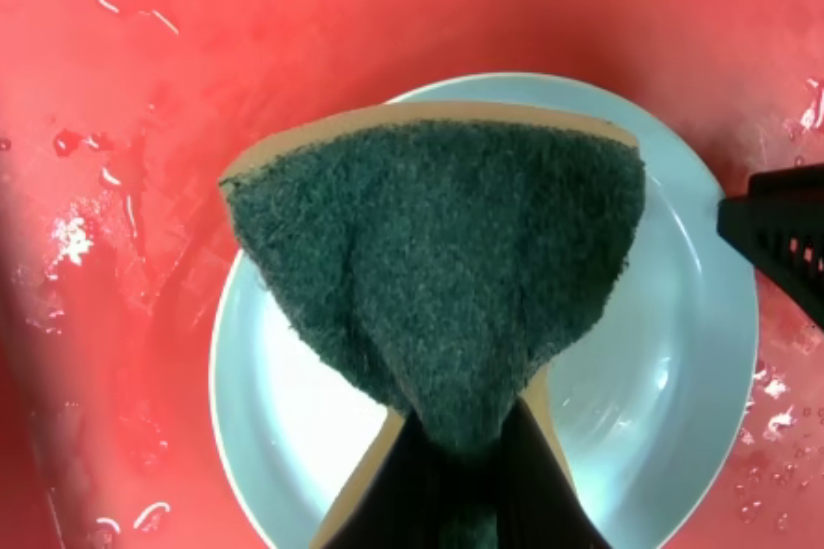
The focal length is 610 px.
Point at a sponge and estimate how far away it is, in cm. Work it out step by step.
Location: (438, 216)
Opposite edges: (322, 358), (523, 108)
Span in the image = sqrt((523 - 322)^2 + (358 - 108)^2) = 321 px
Actual span: about 4.1 cm
Distance from the camera = focal length * actual span / span in the image = 610 * 4.1 / 321 = 7.8 cm
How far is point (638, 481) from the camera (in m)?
0.230
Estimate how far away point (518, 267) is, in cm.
7.6
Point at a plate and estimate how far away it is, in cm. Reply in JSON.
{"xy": [648, 382], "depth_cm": 23.1}
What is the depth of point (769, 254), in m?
0.191
